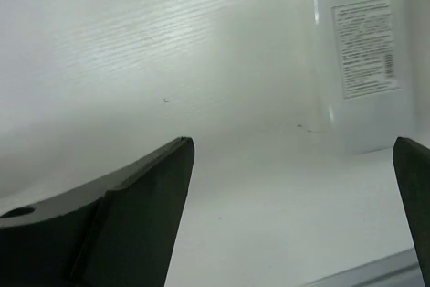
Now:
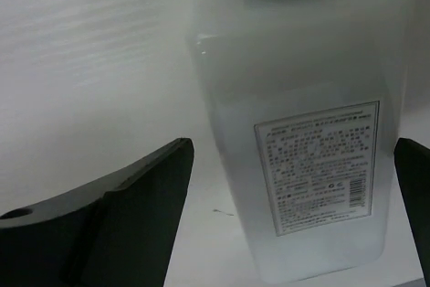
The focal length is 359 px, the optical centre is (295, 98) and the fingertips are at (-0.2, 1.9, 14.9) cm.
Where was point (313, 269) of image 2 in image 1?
[368, 141]
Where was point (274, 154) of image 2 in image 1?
[341, 29]
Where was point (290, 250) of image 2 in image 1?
[353, 117]
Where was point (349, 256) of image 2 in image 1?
[392, 127]
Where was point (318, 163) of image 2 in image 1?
[365, 38]
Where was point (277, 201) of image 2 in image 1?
[343, 66]
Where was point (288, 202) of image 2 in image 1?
[349, 68]
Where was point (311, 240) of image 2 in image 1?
[366, 109]
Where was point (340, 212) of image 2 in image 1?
[381, 82]
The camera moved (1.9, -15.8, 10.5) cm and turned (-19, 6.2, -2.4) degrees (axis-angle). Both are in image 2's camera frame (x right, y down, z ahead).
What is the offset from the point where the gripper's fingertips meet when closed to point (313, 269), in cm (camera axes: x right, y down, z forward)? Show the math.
In image 1: (368, 141)
Lens distortion: small
Without the rotation = (368, 141) rotated by (19, -6.2, 2.4) degrees = (329, 23)
Shift in y = 23 - 269 = -246 px
Pixels from centre = 23 - 98 = -75 px
Depth = (focal length × move down - pixels from centre × move ahead) / shift = (359 × (-15.8) - (-75) × 10.5) / (-246) = (-5672.2 - (-787.5)) / (-246) = -4884.7 / (-246) = 19.9 cm
Right of the camera = (x - centre x) × depth / focal length = (313 - 295) × 19.9 / 359 = 1.0 cm
Down from the camera = (y - centre y) × depth / focal length = (269 - 98) × 19.9 / 359 = 9.5 cm
Offset = (right, down, depth) - fingertips = (1.0, 9.5, 19.9) - (-0.2, 1.9, 14.9) = (1.2, 7.6, 5.0) cm
Is that point where the fingertips would close? no
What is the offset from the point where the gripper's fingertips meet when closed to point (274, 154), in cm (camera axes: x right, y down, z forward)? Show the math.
In image 1: (341, 29)
Lens distortion: small
Without the rotation = (341, 29) rotated by (19, -6.2, 2.4) degrees = (311, -105)
Shift in y = -105 - 154 = -259 px
Pixels from centre = -105 - 98 = -203 px
Depth = (focal length × move down - pixels from centre × move ahead) / shift = (359 × (-15.8) - (-203) × 10.5) / (-259) = (-5672.2 - (-2131.5)) / (-259) = -3540.7 / (-259) = 13.7 cm
Right of the camera = (x - centre x) × depth / focal length = (274 - 295) × 13.7 / 359 = -0.8 cm
Down from the camera = (y - centre y) × depth / focal length = (154 - 98) × 13.7 / 359 = 2.1 cm
Offset = (right, down, depth) - fingertips = (-0.8, 2.1, 13.7) - (-0.2, 1.9, 14.9) = (-0.6, 0.2, -1.2) cm
Is that point where the fingertips would close? yes
